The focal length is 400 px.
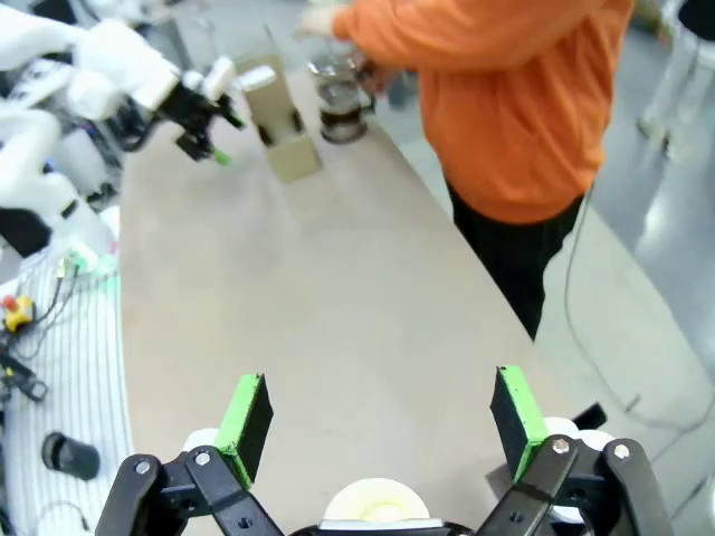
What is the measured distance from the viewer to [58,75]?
1.704 meters

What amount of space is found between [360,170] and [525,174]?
0.314 m

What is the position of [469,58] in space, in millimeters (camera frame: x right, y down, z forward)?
(135, -265, 430)

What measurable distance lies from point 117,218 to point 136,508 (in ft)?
3.722

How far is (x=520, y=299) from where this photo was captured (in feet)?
2.727

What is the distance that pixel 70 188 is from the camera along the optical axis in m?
0.787

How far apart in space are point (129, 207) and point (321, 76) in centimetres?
50.4

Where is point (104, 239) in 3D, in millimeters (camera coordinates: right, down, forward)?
(-658, -98, 909)

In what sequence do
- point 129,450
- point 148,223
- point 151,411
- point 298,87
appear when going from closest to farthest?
point 151,411
point 129,450
point 148,223
point 298,87

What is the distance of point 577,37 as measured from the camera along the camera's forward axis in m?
0.396

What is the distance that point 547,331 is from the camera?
1.438 m

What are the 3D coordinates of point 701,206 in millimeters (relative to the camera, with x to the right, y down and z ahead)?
(1982, -413, 1720)

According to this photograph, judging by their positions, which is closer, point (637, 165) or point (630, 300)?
point (630, 300)

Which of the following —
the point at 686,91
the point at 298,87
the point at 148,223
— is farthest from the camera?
the point at 686,91

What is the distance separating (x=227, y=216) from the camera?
0.736 m

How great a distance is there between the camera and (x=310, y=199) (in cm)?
72.8

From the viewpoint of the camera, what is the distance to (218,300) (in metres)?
0.633

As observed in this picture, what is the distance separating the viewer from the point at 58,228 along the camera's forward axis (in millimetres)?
792

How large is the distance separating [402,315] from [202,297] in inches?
12.91

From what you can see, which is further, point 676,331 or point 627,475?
point 676,331

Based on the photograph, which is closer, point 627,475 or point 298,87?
point 627,475

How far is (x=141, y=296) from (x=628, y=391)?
1.578 meters

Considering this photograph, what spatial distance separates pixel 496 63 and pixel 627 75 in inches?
125.14
